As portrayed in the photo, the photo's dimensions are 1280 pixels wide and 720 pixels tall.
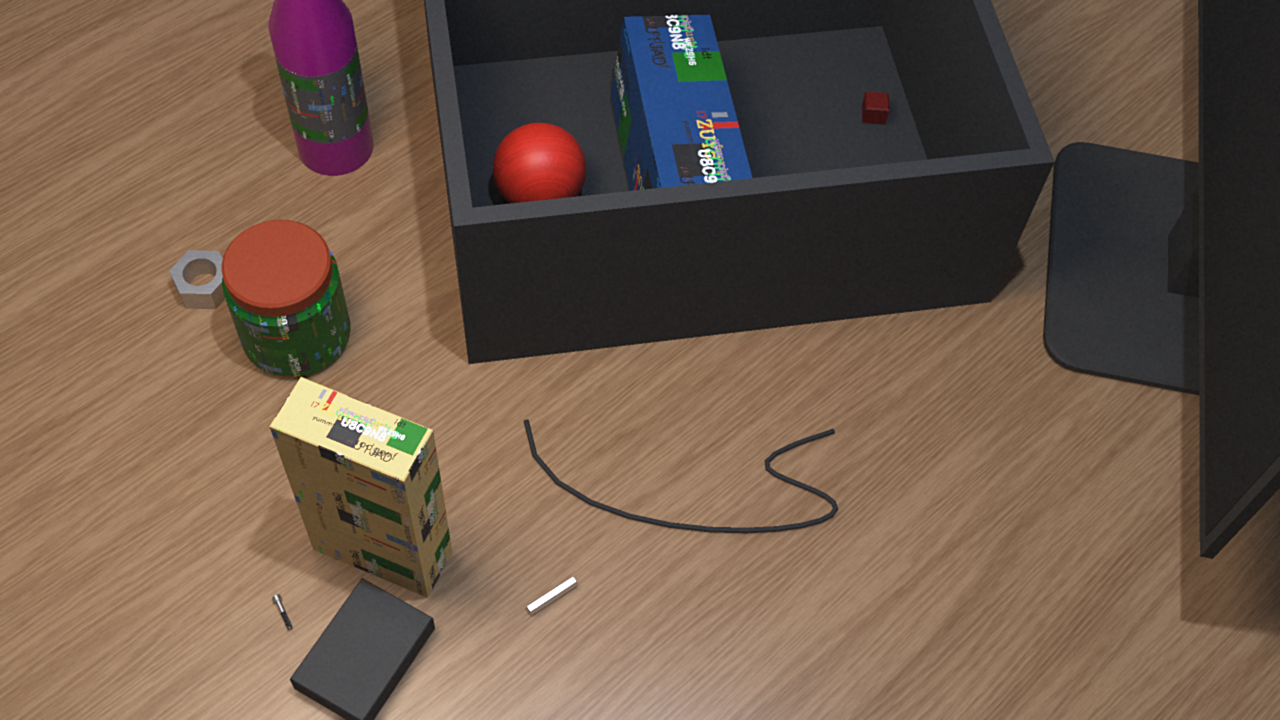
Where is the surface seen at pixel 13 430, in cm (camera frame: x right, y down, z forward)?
(-43.9, 4.9, 102.8)

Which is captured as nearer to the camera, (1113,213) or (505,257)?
(505,257)

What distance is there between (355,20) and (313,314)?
1.157ft

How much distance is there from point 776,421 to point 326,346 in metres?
0.326

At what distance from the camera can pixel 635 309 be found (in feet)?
3.433

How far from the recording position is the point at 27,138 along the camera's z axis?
1161 millimetres

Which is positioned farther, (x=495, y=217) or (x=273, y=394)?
(x=273, y=394)

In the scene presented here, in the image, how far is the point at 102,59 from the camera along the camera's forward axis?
1.207m

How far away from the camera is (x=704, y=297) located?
41.27 inches

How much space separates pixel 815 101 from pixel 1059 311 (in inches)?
10.59

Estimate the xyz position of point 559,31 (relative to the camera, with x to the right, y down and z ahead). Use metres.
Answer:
(-0.066, -0.269, 1.203)

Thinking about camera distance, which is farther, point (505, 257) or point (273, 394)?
point (273, 394)

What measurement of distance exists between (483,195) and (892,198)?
0.337 metres

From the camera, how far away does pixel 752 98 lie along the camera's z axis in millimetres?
1213

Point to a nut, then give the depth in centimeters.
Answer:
(193, 269), 109.2 centimeters

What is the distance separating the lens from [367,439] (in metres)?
0.840

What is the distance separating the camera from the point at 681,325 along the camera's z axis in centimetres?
107.6

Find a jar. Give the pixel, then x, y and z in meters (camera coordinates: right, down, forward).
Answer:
(285, 298), at (-0.238, -0.041, 0.983)

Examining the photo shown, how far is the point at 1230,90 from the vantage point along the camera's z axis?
3.375 feet
